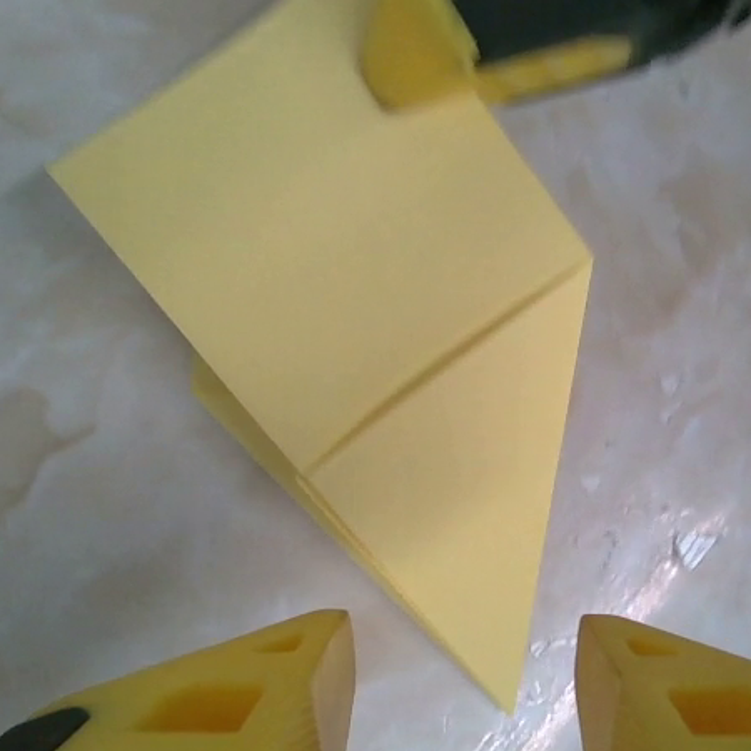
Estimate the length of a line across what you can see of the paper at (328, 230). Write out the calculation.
Real span ≈ 15.2 cm
Edges: (206, 60), (543, 531)
Span in the image = √((543 - 206)² + (531 - 60)²) = 579 px
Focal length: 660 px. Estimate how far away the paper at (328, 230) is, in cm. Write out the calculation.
Depth = focal length · real span / span in the image = 660 · 15.2 / 579 = 17.3 cm
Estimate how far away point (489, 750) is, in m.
0.20
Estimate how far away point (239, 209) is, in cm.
16.5
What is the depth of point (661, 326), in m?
0.24
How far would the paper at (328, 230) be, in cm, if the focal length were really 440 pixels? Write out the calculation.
Depth = focal length · real span / span in the image = 440 · 15.2 / 579 = 11.6 cm
